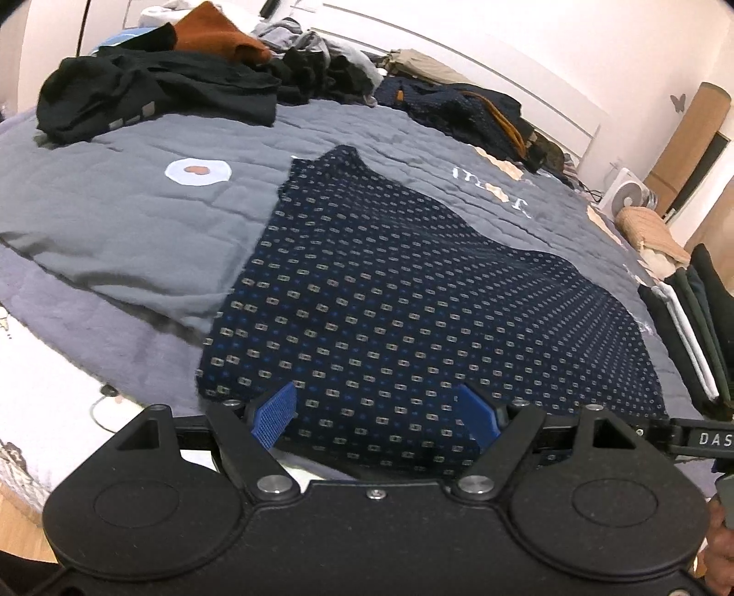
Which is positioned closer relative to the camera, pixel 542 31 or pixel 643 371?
pixel 643 371

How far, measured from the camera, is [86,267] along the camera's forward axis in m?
0.180

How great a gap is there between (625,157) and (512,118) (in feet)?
4.404

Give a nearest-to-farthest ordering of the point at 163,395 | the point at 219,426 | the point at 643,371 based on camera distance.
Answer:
the point at 219,426
the point at 163,395
the point at 643,371

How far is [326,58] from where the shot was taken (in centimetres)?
60.0

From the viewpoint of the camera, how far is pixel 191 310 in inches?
7.66

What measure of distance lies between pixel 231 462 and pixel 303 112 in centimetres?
61.5

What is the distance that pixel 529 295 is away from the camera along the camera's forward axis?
0.300 metres

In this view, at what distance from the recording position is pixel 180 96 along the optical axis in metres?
0.359

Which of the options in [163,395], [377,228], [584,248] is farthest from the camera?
[584,248]

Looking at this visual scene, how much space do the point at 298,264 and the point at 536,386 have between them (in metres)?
0.192

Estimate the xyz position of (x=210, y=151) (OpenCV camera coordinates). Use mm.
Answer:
(-190, -173, 332)

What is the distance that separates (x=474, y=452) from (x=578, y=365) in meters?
0.146

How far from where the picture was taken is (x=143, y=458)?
60 millimetres

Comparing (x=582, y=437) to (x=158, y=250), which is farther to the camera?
(x=158, y=250)

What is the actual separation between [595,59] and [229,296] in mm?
2289

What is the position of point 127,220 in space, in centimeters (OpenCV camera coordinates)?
(-19.8, -6.5, 21.5)

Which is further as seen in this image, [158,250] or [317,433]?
[158,250]

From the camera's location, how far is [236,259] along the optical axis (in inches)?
9.41

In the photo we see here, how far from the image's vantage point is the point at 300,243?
228mm

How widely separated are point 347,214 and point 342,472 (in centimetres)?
18.7

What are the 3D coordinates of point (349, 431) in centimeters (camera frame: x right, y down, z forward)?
(-1.5, 6.9, 17.4)

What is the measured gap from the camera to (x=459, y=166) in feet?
2.191
